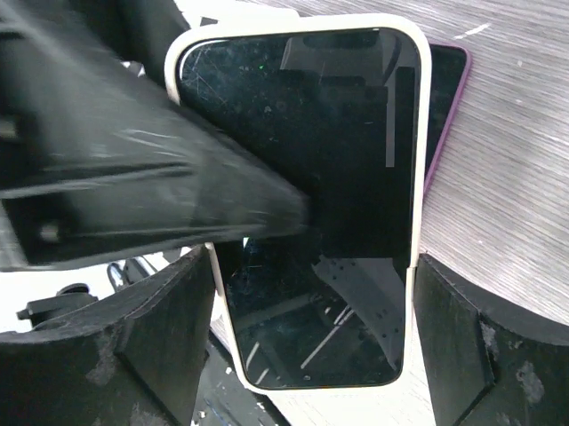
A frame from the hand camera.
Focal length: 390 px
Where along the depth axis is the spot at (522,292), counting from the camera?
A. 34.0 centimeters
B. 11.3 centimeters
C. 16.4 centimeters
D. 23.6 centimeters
D
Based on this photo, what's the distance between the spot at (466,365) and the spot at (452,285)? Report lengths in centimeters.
2.1 centimeters
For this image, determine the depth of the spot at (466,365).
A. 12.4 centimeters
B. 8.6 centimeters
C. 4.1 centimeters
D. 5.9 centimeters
B
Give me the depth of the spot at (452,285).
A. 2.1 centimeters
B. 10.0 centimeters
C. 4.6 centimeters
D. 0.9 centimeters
B
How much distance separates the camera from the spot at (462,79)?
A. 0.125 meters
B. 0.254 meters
B
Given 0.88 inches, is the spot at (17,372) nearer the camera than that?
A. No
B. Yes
A
